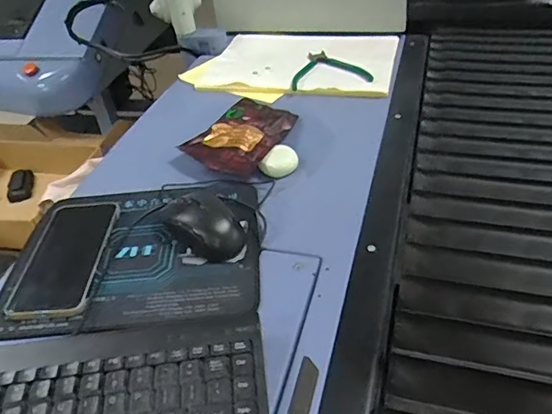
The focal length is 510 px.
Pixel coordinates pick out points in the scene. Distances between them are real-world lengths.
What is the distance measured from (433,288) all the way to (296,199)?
184 millimetres

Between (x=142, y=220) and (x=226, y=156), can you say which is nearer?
(x=142, y=220)

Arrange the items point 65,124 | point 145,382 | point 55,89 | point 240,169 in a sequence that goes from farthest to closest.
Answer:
1. point 65,124
2. point 55,89
3. point 240,169
4. point 145,382

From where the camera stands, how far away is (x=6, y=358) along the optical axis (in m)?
0.402

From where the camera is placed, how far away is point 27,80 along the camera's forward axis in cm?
136.7

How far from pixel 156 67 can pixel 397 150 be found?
1999mm

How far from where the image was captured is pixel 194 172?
65.4cm

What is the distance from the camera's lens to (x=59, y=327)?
449 mm

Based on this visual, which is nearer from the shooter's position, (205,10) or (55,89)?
(205,10)

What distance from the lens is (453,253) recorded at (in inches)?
19.38

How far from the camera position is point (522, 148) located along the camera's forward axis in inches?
24.71

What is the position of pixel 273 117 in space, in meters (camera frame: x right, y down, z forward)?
(-0.004, -0.125, 0.710)

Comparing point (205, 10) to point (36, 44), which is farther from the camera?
point (36, 44)

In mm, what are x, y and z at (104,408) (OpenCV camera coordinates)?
(-124, 145, 362)

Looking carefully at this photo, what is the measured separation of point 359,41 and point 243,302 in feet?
1.865

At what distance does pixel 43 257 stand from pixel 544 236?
19.64 inches

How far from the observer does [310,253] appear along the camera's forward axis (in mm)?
505

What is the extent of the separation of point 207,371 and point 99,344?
0.098m

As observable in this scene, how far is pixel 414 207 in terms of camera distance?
55.7 cm

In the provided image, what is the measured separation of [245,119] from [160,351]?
0.400 meters

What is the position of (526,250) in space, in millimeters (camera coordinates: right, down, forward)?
(242, 42, 494)

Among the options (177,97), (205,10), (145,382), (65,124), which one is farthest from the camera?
(65,124)

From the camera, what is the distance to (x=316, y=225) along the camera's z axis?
1.771 ft
